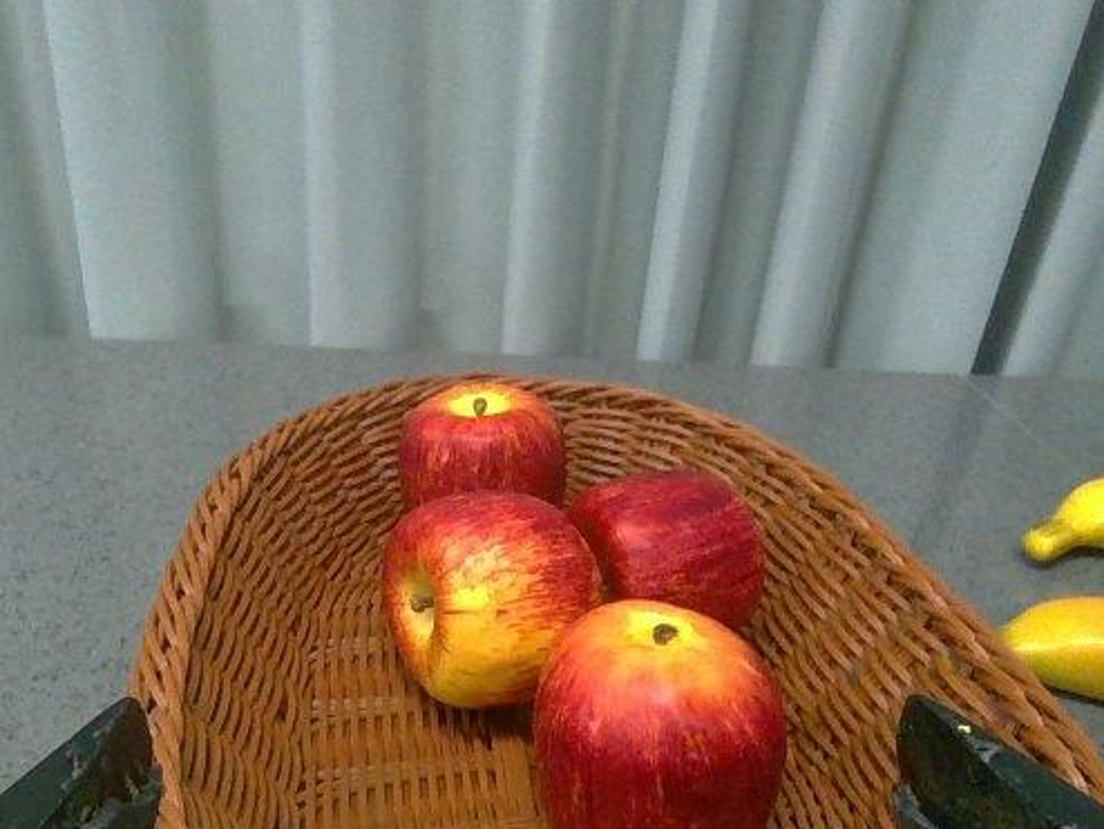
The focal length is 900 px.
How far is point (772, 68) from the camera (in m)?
0.583
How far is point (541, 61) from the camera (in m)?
0.554
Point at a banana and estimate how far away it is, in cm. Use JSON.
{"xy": [1082, 642], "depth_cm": 32.8}
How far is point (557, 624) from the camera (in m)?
0.262
